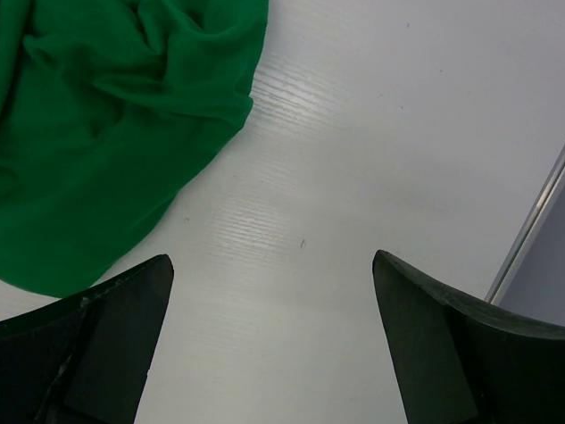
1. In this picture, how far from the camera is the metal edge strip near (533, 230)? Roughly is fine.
32cm
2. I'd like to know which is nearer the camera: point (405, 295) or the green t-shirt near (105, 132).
Point (405, 295)
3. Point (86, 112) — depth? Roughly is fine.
19cm
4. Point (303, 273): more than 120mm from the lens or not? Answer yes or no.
Yes
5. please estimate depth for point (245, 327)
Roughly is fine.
29cm
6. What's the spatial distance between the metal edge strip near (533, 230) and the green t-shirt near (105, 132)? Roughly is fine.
36cm
